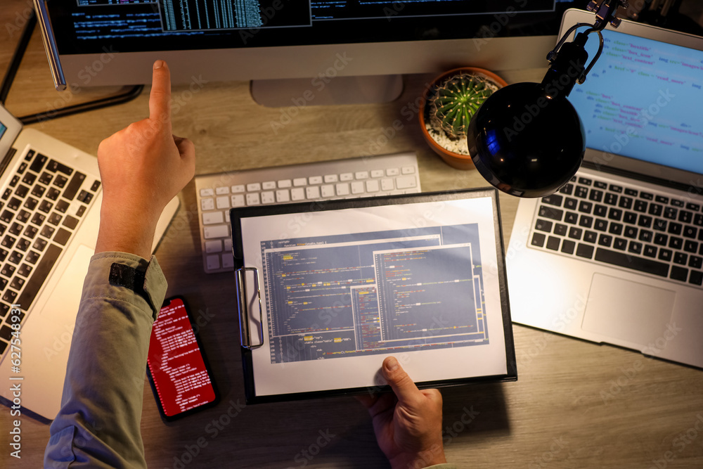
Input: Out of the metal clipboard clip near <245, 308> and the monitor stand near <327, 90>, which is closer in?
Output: The metal clipboard clip.
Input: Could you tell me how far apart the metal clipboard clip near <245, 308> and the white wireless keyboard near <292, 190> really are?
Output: About 159 mm.
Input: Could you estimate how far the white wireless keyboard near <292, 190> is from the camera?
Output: About 745 mm.
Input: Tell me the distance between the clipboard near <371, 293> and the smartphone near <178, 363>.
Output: About 251 mm.
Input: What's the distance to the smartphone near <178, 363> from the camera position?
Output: About 727 mm.
